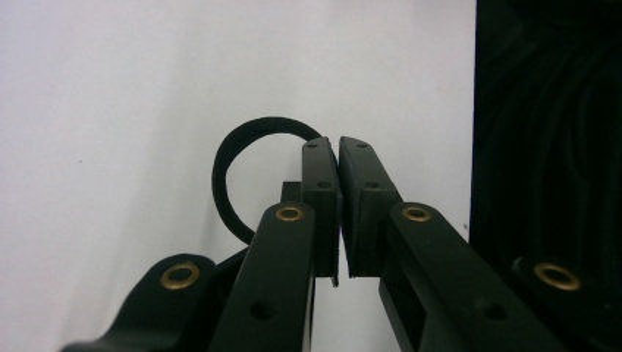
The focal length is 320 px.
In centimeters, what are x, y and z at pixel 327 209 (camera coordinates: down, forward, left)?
(0.9, 8.6, -0.4)

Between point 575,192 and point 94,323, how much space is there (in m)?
0.26

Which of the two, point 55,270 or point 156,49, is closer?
point 55,270

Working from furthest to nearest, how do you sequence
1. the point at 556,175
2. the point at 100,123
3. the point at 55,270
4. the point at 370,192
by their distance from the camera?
the point at 556,175 > the point at 100,123 > the point at 55,270 > the point at 370,192

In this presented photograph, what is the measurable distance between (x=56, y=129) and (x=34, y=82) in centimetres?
3.5

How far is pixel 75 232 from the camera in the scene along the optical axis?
0.516 feet

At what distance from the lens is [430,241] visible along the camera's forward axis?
6.7cm

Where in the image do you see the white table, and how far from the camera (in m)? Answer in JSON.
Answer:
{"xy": [110, 110], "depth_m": 0.175}

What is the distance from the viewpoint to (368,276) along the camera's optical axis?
89 millimetres

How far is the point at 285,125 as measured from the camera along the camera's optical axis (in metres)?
0.17

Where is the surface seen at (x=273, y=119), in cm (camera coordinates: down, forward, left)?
(-3.0, 17.0, 2.0)

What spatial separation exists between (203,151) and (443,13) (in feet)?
0.52

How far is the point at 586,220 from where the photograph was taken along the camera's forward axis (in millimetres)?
176

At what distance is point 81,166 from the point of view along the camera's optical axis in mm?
166

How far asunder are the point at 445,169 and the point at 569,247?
0.09m

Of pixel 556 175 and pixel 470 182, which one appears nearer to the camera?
pixel 470 182

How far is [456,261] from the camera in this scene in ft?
0.20

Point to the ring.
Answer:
(220,172)

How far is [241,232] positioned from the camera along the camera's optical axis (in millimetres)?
154
